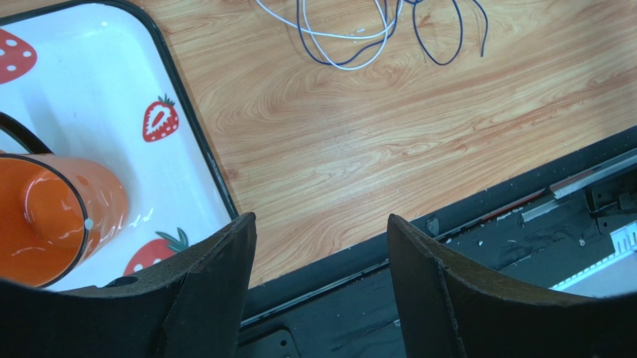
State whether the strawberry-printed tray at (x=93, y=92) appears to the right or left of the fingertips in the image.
left
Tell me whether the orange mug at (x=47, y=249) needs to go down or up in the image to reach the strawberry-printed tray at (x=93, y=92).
up
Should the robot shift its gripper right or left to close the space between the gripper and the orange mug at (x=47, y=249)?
left
